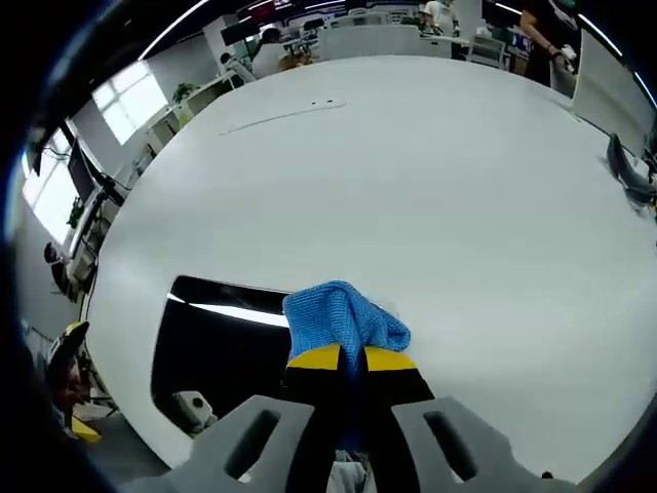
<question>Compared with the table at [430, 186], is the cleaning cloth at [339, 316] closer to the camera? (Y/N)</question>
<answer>Y.</answer>
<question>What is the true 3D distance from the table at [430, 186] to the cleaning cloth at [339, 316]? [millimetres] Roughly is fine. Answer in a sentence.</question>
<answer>The segment joining the table at [430, 186] and the cleaning cloth at [339, 316] has a length of 154 millimeters.</answer>
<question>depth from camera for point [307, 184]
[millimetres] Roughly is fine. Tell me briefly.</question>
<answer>Looking through the camera, point [307, 184] is about 223 millimeters away.</answer>
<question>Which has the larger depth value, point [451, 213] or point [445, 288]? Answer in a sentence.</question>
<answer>Between point [451, 213] and point [445, 288], the greater distance from the camera belongs to point [451, 213].</answer>
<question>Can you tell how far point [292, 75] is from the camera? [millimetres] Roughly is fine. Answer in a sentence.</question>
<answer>The estimated depth of point [292, 75] from the camera is 588 millimeters.</answer>
